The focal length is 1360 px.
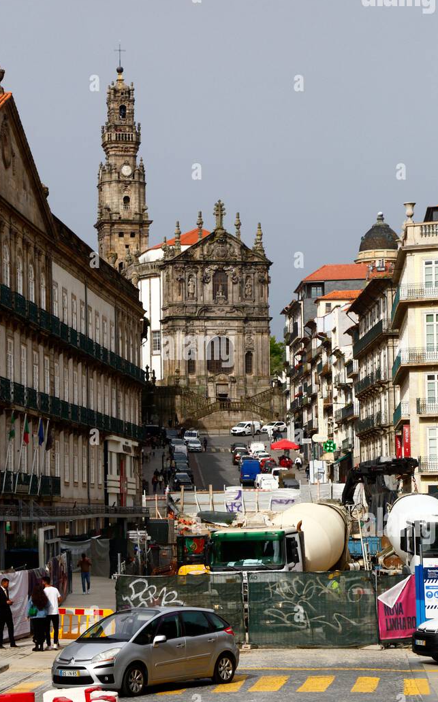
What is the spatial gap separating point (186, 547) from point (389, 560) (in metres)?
7.58

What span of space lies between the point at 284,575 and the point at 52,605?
17.8ft

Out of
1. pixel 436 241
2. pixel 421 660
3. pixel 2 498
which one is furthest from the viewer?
pixel 436 241

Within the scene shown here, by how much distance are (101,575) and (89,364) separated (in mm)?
13762

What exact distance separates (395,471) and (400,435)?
18337mm

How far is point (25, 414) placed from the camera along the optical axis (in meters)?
53.4

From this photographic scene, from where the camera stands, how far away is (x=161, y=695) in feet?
75.1

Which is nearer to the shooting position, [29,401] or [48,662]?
[48,662]

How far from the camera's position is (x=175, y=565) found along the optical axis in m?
52.8

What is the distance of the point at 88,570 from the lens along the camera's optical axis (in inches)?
1860

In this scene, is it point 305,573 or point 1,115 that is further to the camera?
point 1,115

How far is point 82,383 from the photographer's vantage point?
6601cm

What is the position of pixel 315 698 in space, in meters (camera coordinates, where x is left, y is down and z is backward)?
(-1.57, 5.64, -21.85)

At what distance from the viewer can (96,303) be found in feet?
231

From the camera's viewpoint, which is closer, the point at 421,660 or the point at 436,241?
the point at 421,660

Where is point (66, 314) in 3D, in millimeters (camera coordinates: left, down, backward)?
(7065, -1687, -62699)

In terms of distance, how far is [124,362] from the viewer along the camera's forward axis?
76.6m

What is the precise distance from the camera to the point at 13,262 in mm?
53125

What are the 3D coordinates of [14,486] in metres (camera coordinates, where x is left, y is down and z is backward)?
(7.62, 5.07, -50.32)

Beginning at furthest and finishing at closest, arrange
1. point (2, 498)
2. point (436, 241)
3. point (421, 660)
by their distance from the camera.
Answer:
point (436, 241) > point (2, 498) > point (421, 660)

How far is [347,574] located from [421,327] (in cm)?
3859

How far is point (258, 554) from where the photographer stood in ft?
135

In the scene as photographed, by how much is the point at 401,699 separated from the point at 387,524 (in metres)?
27.5
